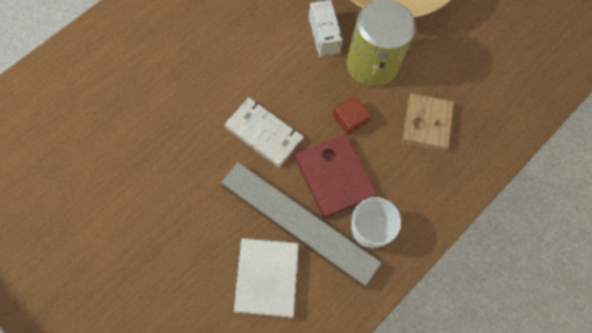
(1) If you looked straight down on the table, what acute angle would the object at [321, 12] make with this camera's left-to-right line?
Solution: 78 deg
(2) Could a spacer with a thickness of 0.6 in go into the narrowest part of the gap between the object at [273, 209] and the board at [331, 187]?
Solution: No
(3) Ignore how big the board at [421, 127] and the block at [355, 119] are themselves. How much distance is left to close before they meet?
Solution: 2.0 in
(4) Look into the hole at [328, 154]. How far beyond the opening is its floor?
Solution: 0.5 in
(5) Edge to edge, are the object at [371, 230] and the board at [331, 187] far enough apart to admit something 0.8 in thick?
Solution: No
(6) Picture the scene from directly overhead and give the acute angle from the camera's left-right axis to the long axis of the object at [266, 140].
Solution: 37 deg
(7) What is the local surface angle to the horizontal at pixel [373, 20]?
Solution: 0 deg
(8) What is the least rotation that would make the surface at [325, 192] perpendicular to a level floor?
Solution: 90 deg
